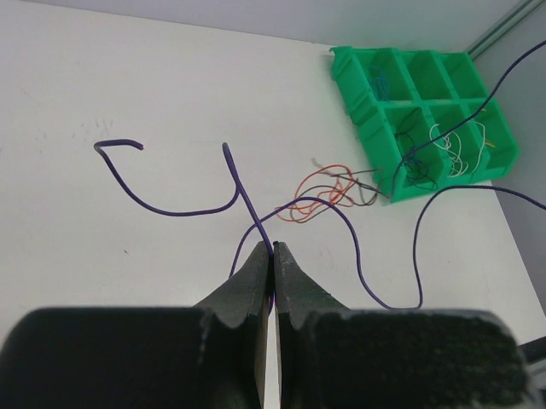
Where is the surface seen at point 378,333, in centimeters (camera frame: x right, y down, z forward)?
(1.0, 1.2, 3.1)

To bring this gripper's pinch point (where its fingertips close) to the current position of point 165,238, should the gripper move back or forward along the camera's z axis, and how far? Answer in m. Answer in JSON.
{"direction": "forward", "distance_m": 0.333}

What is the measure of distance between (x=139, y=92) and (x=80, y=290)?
1.054ft

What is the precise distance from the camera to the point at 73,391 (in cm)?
2.8

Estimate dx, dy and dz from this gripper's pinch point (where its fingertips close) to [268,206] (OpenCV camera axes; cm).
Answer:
(-0.9, -2.3, 41.0)

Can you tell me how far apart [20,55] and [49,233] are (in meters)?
0.282

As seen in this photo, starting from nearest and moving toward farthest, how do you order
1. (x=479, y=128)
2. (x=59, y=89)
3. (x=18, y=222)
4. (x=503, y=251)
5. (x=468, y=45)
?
1. (x=18, y=222)
2. (x=59, y=89)
3. (x=503, y=251)
4. (x=479, y=128)
5. (x=468, y=45)

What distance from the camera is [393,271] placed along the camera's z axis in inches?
23.82

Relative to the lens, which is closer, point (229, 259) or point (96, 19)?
point (229, 259)

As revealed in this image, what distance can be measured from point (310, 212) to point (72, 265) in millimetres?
365

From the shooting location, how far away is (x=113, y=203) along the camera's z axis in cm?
47.3

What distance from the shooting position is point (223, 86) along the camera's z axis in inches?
23.89

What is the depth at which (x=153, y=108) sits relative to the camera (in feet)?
1.785

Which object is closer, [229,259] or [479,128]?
[229,259]

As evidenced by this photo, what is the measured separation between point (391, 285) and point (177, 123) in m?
0.462

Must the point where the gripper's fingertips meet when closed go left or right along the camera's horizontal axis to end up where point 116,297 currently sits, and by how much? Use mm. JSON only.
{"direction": "left", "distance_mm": 205}

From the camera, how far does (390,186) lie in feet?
2.054

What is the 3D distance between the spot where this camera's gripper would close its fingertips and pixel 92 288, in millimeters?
373

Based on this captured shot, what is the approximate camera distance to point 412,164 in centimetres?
68.6

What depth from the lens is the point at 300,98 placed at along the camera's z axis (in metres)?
0.664

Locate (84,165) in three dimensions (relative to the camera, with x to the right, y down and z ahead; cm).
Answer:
(-27.2, -6.3, 47.6)

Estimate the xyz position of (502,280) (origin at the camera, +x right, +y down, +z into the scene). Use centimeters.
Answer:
(48.0, 14.9, 69.7)

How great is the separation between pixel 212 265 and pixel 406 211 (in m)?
0.402

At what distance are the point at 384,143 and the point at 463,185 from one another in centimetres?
24.4

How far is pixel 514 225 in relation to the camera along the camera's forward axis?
789 millimetres

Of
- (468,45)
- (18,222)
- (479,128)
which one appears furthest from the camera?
(468,45)

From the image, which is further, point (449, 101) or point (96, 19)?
point (449, 101)
